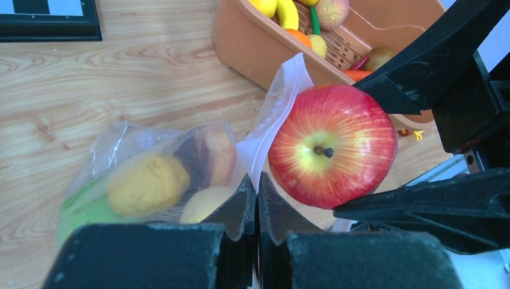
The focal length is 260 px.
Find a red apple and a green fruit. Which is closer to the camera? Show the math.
Red apple: pixel (332, 146), depth: about 13.8 cm
Green fruit: pixel (78, 201), depth: about 30.8 cm
Comparison: 13.8 < 30.8
Closer: red apple
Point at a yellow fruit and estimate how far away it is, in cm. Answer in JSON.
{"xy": [147, 183], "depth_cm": 25.1}
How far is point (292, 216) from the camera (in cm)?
8.5
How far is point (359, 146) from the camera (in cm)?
13.4
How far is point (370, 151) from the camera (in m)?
0.134
